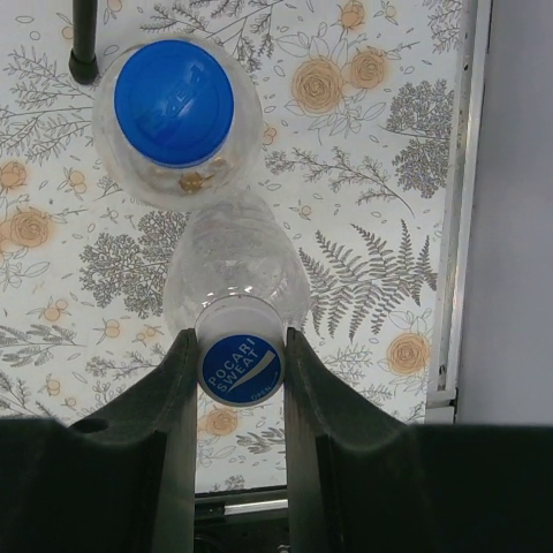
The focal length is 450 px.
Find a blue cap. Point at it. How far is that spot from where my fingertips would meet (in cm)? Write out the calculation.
Where the fingertips would meet: pixel (246, 339), depth ≈ 14.9 cm
Blue cap: pixel (174, 100), depth ≈ 10.9 cm
Ahead = object depth − fingertip depth = 10.9 − 14.9 = -4.0 cm
Right of the fingertips ≈ -1.7 cm
Down from the fingertips ≈ -6.3 cm
Straight-line distance = √(ahead² + right² + down²) = √((-4.0)² + (-1.7)² + (-6.3)²) = 7.7 cm
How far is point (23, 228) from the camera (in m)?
0.33
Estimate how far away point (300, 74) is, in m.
0.34
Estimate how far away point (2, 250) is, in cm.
33.5
